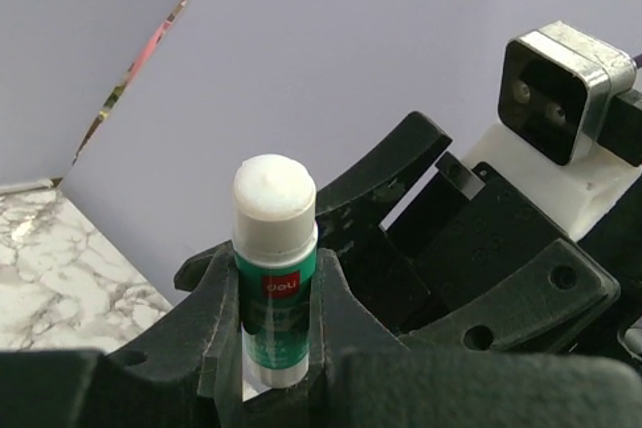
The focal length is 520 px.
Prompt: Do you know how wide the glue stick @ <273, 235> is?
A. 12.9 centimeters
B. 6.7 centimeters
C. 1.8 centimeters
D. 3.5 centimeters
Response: C. 1.8 centimeters

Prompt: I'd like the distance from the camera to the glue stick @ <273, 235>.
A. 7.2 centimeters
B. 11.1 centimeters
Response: B. 11.1 centimeters

